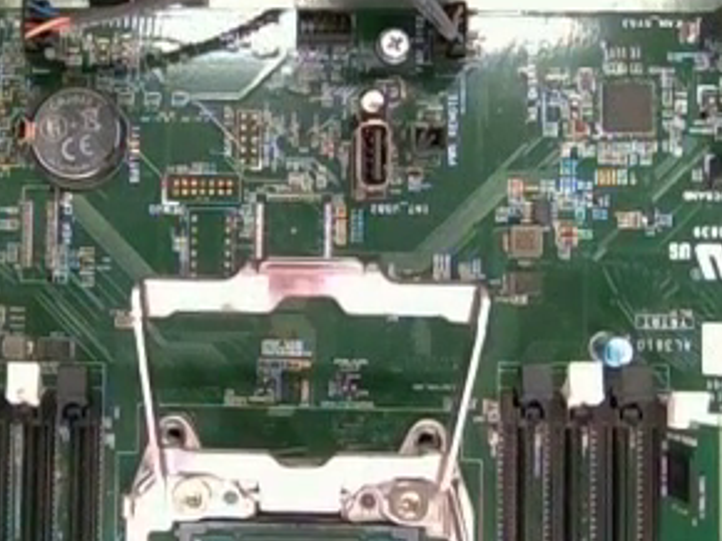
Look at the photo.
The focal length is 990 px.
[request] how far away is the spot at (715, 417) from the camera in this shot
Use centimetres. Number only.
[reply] 22.5
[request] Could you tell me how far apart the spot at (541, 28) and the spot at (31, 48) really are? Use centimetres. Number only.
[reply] 11.3
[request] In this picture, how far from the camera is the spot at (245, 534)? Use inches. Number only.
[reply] 8.3
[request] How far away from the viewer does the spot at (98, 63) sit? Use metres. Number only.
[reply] 0.218
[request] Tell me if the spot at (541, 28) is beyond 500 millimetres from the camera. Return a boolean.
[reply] False
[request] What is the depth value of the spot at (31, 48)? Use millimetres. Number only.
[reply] 204
